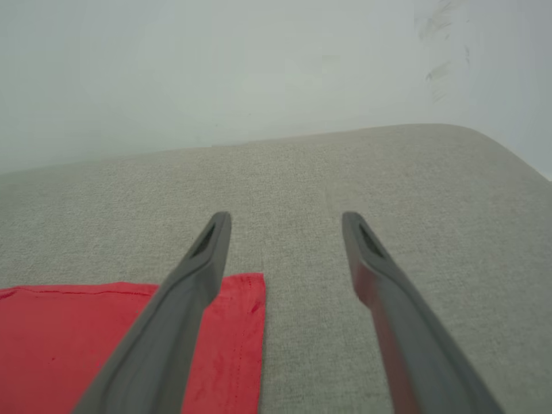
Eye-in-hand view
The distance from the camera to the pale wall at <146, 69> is 49.2 centimeters.
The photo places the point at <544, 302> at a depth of 18.2 centimeters.
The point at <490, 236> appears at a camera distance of 22.7 centimeters.
